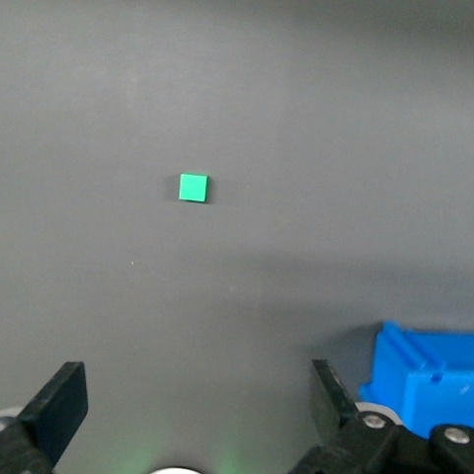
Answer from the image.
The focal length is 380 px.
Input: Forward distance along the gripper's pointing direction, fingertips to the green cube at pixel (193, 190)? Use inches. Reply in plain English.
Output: The along-axis distance from the fingertips to the green cube at pixel (193, 190) works out to 15.1 in.
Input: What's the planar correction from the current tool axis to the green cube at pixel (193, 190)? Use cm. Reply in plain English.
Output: The in-plane displacement from the gripper axis to the green cube at pixel (193, 190) amounts to 3.3 cm left and 10.1 cm up.
